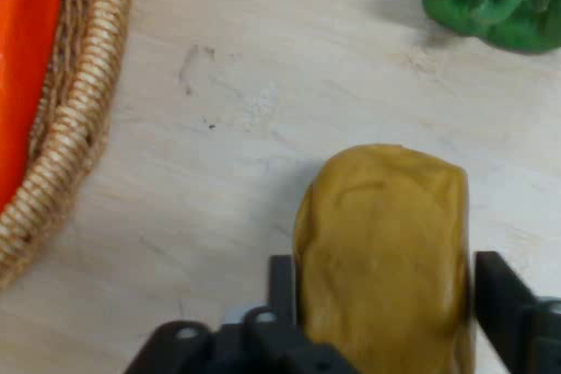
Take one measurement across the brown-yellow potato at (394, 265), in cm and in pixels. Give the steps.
Real size ≈ 4.8 cm
Edge pixels: (296, 269), (469, 263)
Apparent size = √((469 − 296)² + (269 − 263)²) = 173 px
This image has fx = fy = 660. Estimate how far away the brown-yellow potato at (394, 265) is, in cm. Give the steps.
Depth = focal length × real size / apparent size = 660 × 4.8 / 173 = 18.3 cm
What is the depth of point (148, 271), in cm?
24.3
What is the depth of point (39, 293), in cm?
24.2
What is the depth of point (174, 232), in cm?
24.6
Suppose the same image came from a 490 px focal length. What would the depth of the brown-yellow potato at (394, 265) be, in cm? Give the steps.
Depth = focal length × real size / apparent size = 490 × 4.8 / 173 = 13.6 cm
